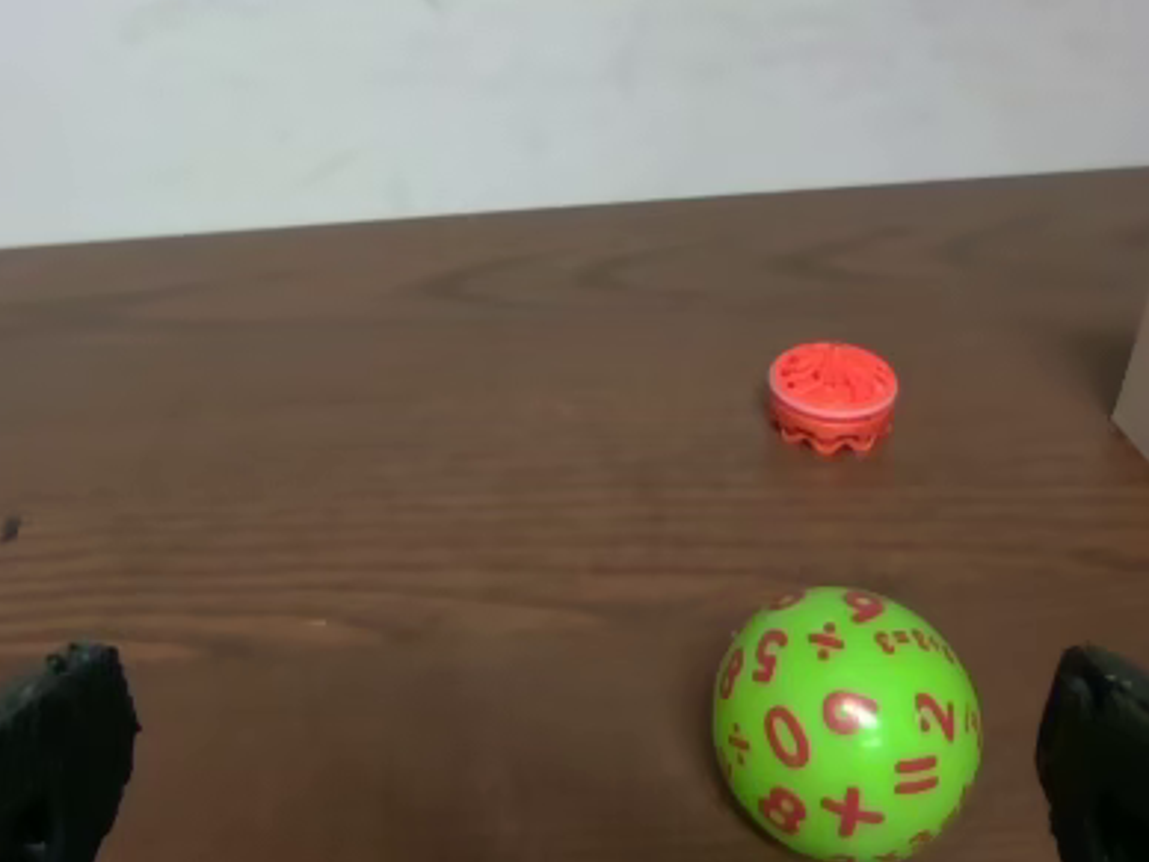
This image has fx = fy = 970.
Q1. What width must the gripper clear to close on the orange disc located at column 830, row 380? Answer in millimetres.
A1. 49 millimeters

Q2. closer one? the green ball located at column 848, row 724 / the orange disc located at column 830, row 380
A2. The green ball

